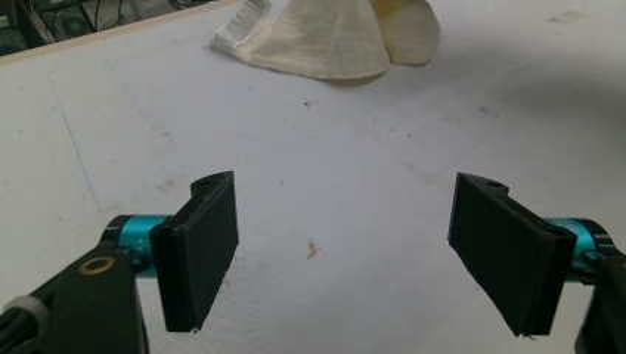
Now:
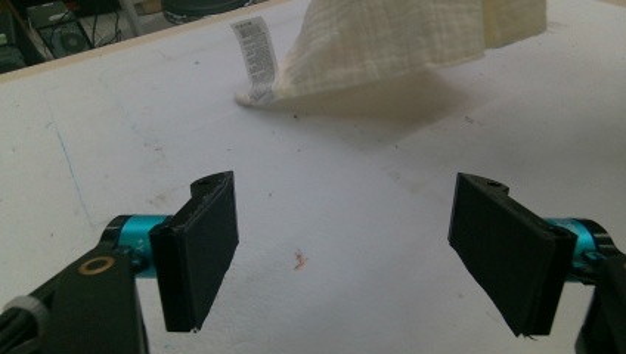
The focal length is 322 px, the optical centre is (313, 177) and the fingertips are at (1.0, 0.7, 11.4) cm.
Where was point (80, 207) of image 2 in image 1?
[88, 191]
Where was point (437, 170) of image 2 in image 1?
[452, 162]
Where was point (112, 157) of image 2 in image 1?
[120, 141]
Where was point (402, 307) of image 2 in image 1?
[415, 298]
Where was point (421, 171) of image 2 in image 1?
[435, 162]
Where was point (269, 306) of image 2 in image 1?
[281, 295]
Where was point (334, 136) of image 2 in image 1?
[346, 124]
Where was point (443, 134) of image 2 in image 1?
[458, 125]
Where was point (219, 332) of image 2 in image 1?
[231, 320]
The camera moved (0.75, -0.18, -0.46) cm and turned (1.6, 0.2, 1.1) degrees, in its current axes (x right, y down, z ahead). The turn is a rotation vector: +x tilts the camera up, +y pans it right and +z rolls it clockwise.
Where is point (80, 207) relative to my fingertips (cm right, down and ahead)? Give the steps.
Same point in image 1: (88, 191)
Lens distortion: small
Without the rotation = (88, 191) rotated by (-1.6, -0.2, -1.1) degrees = (86, 204)
Shift in x = 86 - 80 = 6 px, too small to triangulate
Estimated depth ≈ 21.4 cm
Right of the camera ≈ -15.7 cm
Down from the camera ≈ 2.0 cm
From the fingertips = (right, down, depth) - fingertips = (-15.7, 2.0, 21.4) - (1.0, 0.7, 11.4) = (-16.7, 1.3, 10.0) cm
Between the fingers? no
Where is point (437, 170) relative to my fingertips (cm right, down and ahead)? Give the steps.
Same point in image 1: (452, 162)
Lens distortion: small
Without the rotation = (452, 162) rotated by (-1.6, -0.2, -1.1) degrees = (450, 168)
Shift in x = 450 - 437 = 13 px
Pixels from centre = 450 - 313 = 137 px
Depth = (focal length × move right - pixels from centre × move ahead) / shift = (322 × 0.75 - 137 × (-0.46)) / 13 = (241.5 - (-63.02)) / 13 = 304.52 / 13 = 23.4 cm
Right of the camera = (x - centre x) × depth / focal length = (437 - 313) × 23.4 / 322 = 9.0 cm
Down from the camera = (y - centre y) × depth / focal length = (170 - 177) × 23.4 / 322 = -0.5 cm
From the fingertips = (right, down, depth) - fingertips = (9.0, -0.5, 23.4) - (1.0, 0.7, 11.4) = (8.0, -1.2, 12.0) cm
Between the fingers? no
